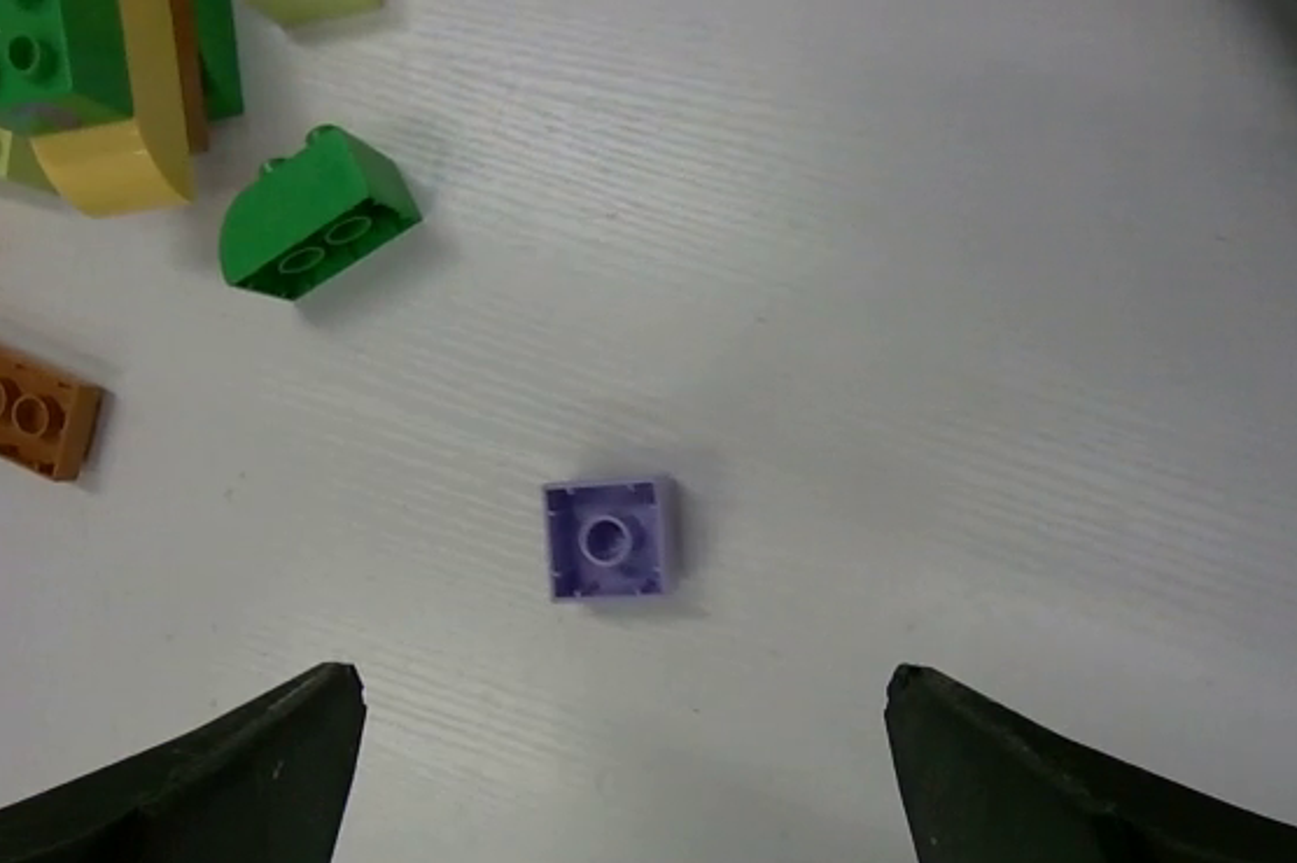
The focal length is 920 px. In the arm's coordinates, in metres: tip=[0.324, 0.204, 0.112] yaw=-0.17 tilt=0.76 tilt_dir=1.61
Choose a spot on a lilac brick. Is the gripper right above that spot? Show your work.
Lilac brick: pixel (610, 530)
Where the gripper would land: (701, 586)
Error right in the picture ≈ -0.022 m
Error up in the picture ≈ 0.016 m
Picture right, in the arm's axes = (cos(yaw), sin(yaw)) = (cos(-0.17), sin(-0.17)) = (0.986, -0.169)
Picture up, in the arm's axes = (-sin(yaw), cos(yaw)) = (0.169, 0.986)
Move = error right × picture right + error up × picture up = -0.022 × (0.986, -0.169) + 0.016 × (0.169, 0.986) = (-0.019, 0.019) m
Goal = tip + move = (0.324, 0.204) + (-0.019, 0.019) = (0.305, 0.223) m
Length of the move = √((-0.019)² + 0.019²) = 0.027 m
Lined up (within 0.02 m)? 0.027 ≥ 0.02, so no
